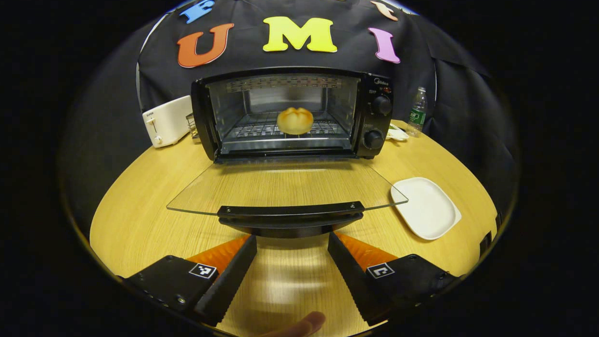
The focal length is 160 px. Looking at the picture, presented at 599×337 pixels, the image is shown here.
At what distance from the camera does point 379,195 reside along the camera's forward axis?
8.11 inches

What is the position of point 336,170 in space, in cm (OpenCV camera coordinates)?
(6.4, 0.3, 26.1)

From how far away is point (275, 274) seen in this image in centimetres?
11.9

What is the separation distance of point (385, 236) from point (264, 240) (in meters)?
0.14

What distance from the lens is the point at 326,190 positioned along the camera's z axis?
0.22 metres

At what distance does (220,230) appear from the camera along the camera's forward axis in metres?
0.16

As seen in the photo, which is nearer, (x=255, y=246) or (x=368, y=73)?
(x=255, y=246)

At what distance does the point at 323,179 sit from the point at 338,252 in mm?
145

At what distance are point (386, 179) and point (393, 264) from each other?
20.1 centimetres

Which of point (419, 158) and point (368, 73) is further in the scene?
point (419, 158)

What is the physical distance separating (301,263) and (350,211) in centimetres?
8.3

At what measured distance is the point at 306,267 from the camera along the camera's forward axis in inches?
4.95

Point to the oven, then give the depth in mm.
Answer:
(376, 122), 219 mm

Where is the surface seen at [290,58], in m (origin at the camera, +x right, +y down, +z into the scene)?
(-0.030, -0.503, 0.467)

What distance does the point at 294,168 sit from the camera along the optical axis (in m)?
0.27

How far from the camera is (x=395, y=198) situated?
19.3 cm

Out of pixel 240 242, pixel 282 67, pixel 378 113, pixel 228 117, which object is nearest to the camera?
pixel 240 242

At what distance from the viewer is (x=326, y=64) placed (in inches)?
19.45
